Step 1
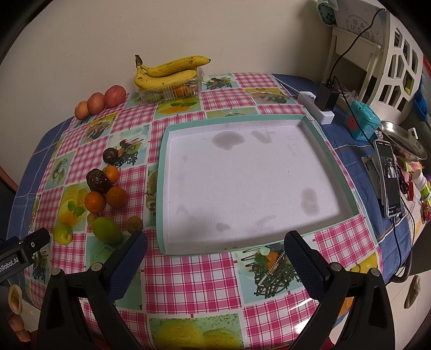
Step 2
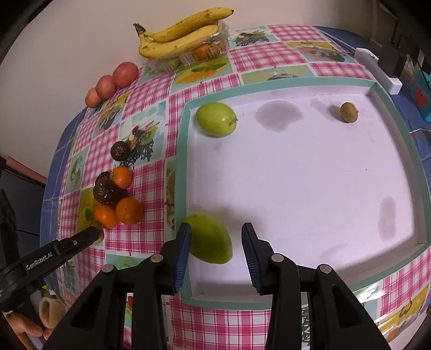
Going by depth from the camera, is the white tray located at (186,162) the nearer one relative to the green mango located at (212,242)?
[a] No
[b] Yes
a
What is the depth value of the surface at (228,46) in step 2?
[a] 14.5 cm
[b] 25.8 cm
b
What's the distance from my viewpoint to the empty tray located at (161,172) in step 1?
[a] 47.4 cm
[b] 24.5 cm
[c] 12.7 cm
b
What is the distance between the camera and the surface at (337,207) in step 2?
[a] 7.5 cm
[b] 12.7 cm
b
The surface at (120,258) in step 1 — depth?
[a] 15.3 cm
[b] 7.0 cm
b
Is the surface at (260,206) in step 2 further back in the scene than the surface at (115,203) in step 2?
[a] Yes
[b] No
b
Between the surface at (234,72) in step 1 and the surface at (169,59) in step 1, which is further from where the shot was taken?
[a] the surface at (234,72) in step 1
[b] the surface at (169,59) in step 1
a
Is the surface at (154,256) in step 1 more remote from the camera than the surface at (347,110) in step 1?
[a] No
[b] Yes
a
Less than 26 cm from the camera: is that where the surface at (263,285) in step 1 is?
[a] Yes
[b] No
a
